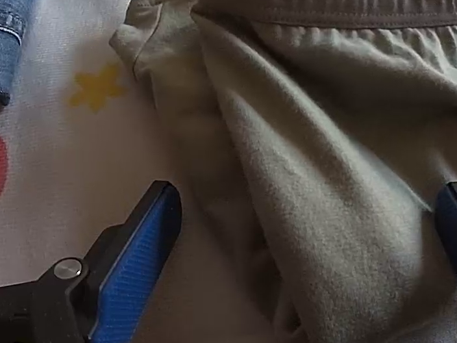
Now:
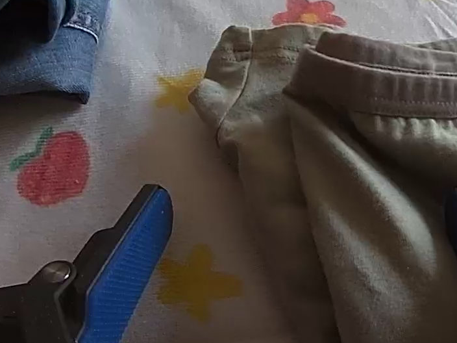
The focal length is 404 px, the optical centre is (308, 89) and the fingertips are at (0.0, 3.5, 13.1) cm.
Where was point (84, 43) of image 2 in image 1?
[4, 44]
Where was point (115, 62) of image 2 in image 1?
[37, 60]
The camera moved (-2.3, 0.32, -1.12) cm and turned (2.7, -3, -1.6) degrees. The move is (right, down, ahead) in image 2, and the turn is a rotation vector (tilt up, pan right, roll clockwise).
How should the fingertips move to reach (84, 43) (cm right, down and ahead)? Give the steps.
Match in image 1: (4, 44)
Lens distortion: too large to triangulate
Estimated depth ≈ 14.2 cm
Right of the camera ≈ -8.9 cm
Down from the camera ≈ -1.8 cm
Offset = (right, down, depth) - fingertips = (-8.9, -1.8, 14.2) - (0.0, 3.5, 13.1) = (-8.9, -5.3, 1.1) cm
Would closing now pinch that exact spot? no
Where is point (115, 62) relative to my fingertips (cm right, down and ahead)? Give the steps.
Match in image 1: (37, 60)
Lens distortion: too large to triangulate
Estimated depth ≈ 15.8 cm
Right of the camera ≈ -8.2 cm
Down from the camera ≈ -1.2 cm
Offset = (right, down, depth) - fingertips = (-8.2, -1.2, 15.8) - (0.0, 3.5, 13.1) = (-8.2, -4.7, 2.7) cm
Would closing now pinch that exact spot? no
